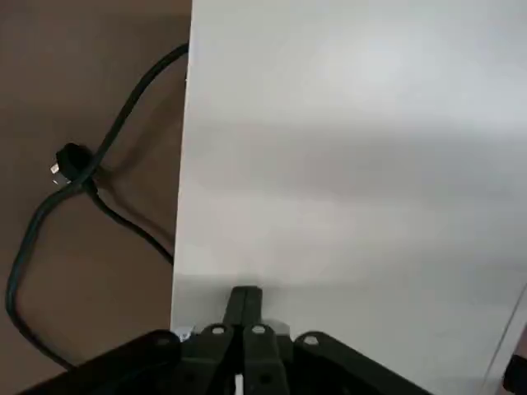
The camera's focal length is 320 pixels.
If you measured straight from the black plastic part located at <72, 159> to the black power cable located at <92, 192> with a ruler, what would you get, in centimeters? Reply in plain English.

Around 3.7 cm, point to point.

